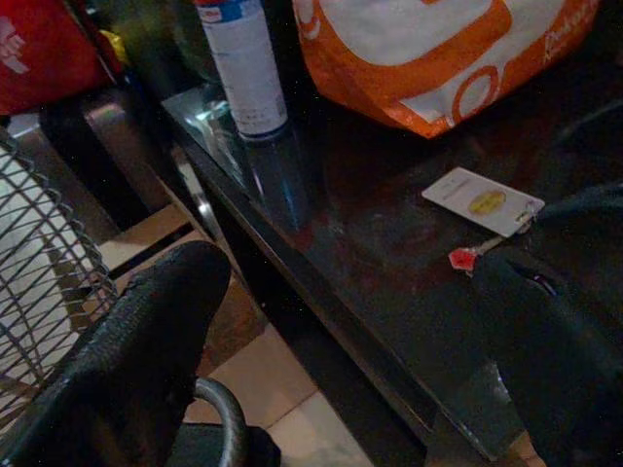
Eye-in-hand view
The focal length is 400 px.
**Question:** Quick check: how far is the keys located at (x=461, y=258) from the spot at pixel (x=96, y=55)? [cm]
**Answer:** 90.8 centimeters

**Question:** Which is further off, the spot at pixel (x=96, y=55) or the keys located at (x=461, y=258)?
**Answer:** the spot at pixel (x=96, y=55)

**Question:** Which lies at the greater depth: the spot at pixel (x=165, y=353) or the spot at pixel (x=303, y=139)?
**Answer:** the spot at pixel (x=303, y=139)

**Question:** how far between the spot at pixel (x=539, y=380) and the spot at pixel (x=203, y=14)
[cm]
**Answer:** 40.4 centimeters

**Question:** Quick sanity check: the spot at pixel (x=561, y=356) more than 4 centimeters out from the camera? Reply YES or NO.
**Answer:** YES

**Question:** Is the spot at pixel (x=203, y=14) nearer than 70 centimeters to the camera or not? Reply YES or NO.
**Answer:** YES

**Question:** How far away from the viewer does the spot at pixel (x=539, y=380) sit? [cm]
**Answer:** 7.4 centimeters

